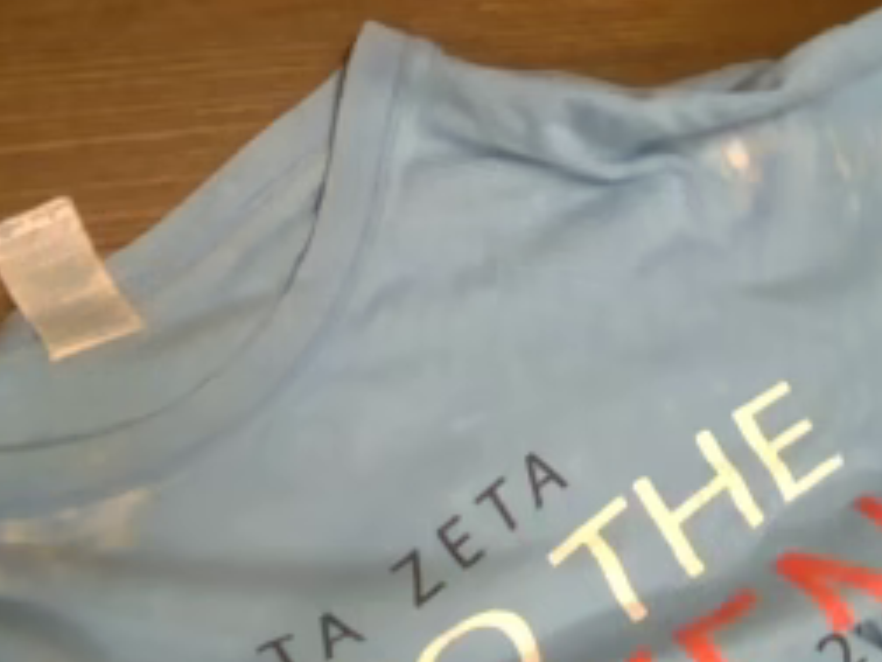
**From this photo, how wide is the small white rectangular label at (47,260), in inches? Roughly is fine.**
Around 1in, I'd say.

